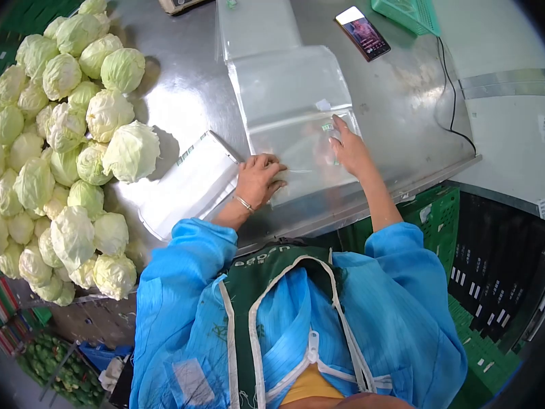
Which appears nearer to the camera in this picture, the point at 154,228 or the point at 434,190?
the point at 154,228

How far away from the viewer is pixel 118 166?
339 mm

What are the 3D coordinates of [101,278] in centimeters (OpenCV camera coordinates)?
(-43.9, 19.2, 38.0)

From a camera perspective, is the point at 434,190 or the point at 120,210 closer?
the point at 120,210

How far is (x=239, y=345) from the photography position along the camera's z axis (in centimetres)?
17.2

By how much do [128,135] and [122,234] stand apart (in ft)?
0.834

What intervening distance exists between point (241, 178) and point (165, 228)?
0.729 ft

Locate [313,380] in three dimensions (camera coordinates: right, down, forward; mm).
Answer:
(40, 164, 143)

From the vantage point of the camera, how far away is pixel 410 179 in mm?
508

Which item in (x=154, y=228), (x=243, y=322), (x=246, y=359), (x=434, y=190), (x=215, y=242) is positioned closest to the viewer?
(x=246, y=359)

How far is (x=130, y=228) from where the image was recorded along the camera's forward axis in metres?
0.478

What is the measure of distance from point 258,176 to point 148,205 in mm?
290

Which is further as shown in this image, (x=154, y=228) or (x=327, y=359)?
(x=154, y=228)

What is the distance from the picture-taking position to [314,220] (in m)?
0.518

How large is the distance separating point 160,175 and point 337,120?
44.7cm

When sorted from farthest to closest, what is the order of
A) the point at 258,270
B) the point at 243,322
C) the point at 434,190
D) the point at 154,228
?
the point at 434,190 → the point at 154,228 → the point at 258,270 → the point at 243,322

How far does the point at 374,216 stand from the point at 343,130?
0.589ft

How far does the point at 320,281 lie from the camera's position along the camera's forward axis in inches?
10.94

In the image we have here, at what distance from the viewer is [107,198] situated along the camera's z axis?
1.542ft

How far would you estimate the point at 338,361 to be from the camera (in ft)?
0.523

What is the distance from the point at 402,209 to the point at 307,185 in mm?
422

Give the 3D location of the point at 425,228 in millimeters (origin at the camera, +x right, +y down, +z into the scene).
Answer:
(601, 93, 659)

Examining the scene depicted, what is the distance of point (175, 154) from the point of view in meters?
0.467
